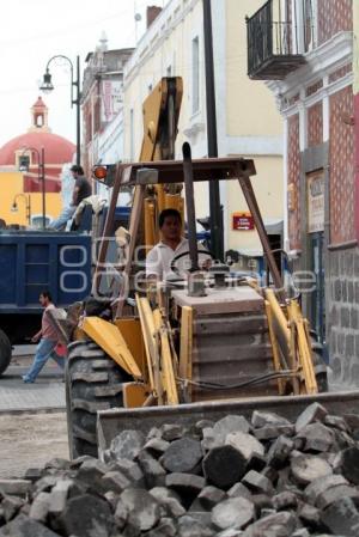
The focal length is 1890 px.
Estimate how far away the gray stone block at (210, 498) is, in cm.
1070.4
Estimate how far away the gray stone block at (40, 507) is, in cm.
1012.9
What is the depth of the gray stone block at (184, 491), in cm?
1099.4
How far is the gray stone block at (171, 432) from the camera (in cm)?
1199.6
